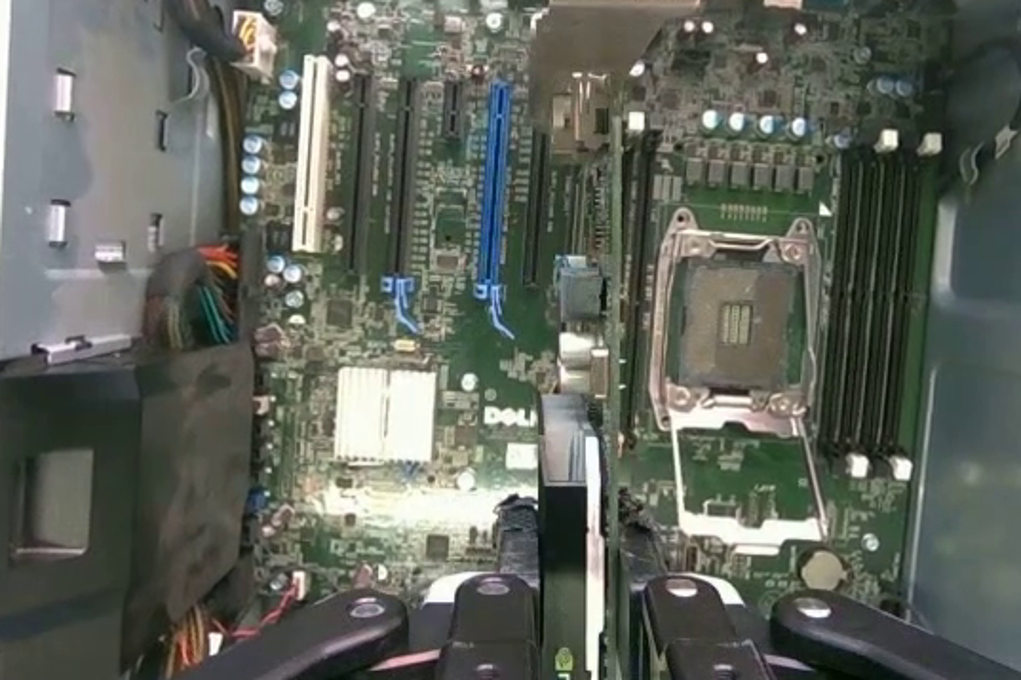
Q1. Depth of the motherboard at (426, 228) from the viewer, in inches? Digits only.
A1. 13.5

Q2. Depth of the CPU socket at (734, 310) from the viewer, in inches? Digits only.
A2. 13.6

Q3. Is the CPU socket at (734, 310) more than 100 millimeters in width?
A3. no

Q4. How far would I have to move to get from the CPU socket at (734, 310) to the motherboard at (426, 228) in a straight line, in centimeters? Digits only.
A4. 14.7

